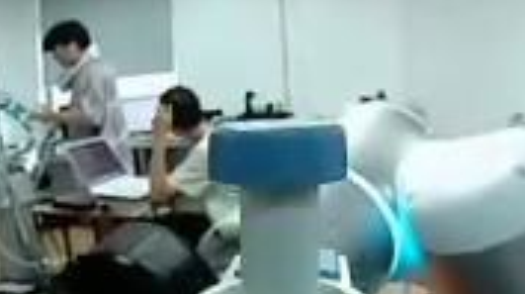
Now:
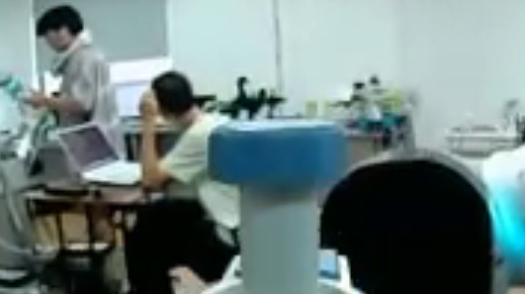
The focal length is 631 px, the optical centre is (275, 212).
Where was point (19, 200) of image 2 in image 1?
[26, 213]
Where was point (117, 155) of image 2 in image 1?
[124, 169]
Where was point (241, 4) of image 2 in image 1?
[248, 18]
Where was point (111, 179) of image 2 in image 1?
[118, 193]
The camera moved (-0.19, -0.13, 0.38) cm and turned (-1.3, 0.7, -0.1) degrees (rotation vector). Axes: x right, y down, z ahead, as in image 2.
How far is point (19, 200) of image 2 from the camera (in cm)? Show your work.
Match in image 1: (26, 213)
Lens distortion: too large to triangulate
Depth ≈ 292.5 cm
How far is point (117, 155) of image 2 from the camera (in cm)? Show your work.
Match in image 1: (124, 169)
Lens distortion: small
Without the rotation = (124, 169) rotated by (1.3, -0.7, 0.1) degrees = (116, 154)
Parallax in x = 116 − 117 = -1 px, too small to triangulate
Depth ≈ 296.9 cm
